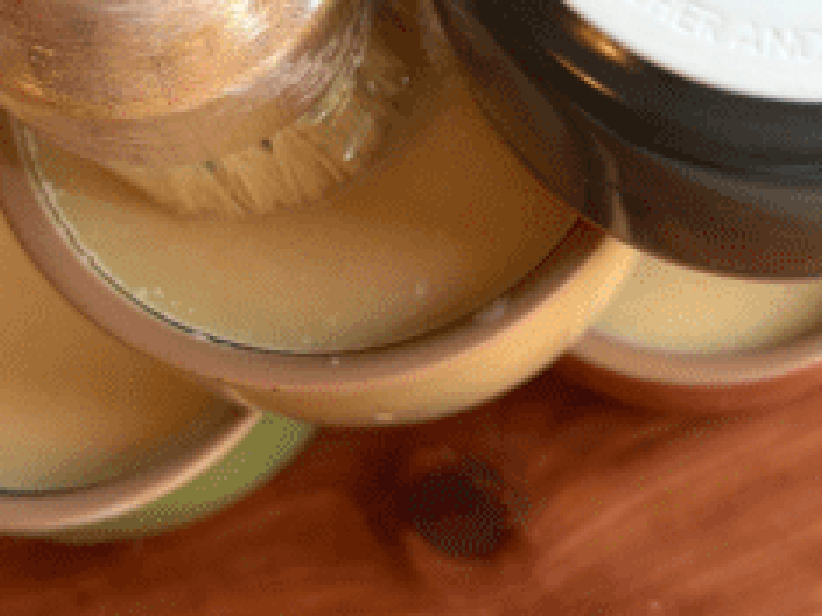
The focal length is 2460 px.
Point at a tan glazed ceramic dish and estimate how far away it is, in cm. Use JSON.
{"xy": [327, 372], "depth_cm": 30.6}
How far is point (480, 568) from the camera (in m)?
0.40
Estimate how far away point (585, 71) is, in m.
0.27
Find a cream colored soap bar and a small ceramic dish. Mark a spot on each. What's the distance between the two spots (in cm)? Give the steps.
Cream colored soap bar: pixel (337, 239), depth ≈ 32.0 cm
Small ceramic dish: pixel (334, 257), depth ≈ 31.9 cm
Gap in the image plane ≈ 0.2 cm
Depth gap = 32.0 - 31.9 = 0.1 cm
Distance = √(gap in the image plane² + depth gap²) = √(0.2² + 0.1²) = 0.2 cm
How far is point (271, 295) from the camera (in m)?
0.32
